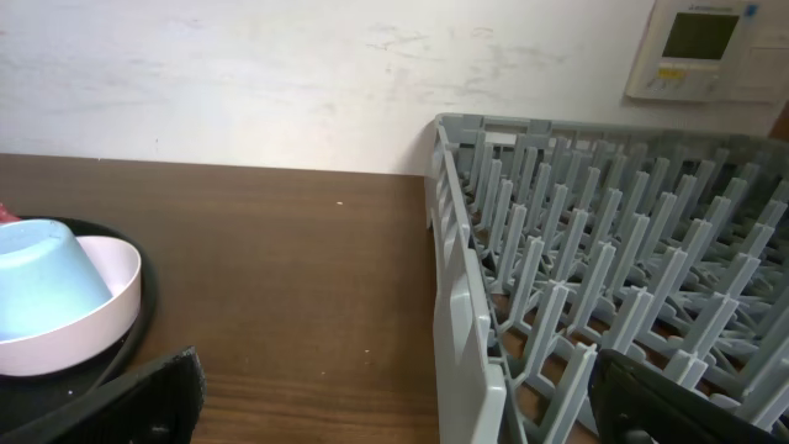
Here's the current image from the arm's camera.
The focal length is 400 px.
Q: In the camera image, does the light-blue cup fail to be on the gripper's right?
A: yes
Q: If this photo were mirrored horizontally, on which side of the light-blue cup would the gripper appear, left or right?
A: left
